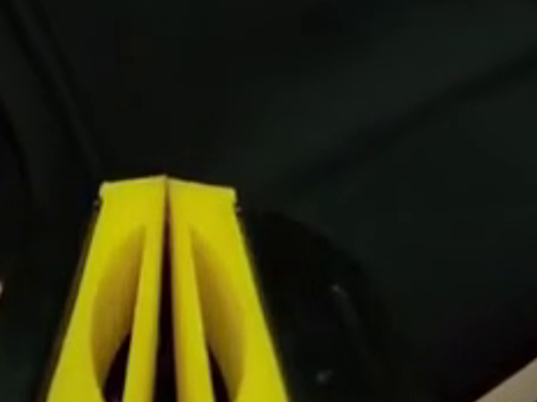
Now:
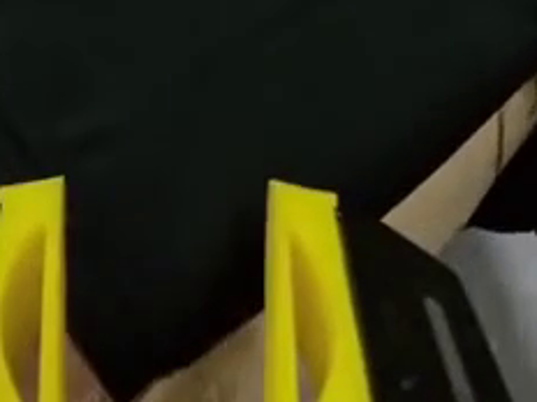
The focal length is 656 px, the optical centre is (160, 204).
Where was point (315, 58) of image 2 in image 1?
[473, 167]
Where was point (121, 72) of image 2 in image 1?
[236, 143]
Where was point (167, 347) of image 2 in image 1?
out of view
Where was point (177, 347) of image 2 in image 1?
out of view
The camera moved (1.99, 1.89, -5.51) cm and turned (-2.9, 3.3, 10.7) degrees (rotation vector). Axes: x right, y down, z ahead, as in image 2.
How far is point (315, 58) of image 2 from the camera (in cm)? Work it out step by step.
Same point in image 1: (473, 167)
Lens distortion: too large to triangulate
Depth by eye: about 24.5 cm
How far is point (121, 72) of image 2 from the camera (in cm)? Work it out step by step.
Same point in image 1: (236, 143)
Lens distortion: small
Corrected for the turn = (236, 143) rotated by (2.9, -3.3, -10.7) degrees = (183, 100)
Parallax in x = 183 - 121 = 62 px
Pixels from centre = 183 - 160 = 23 px
Depth = (focal length * move right - pixels from centre * move ahead) / parallax = (656 * 1.99 - 23 * (-5.51)) / 62 = (1305.44 - (-126.73)) / 62 = 1432.17 / 62 = 23.1 cm
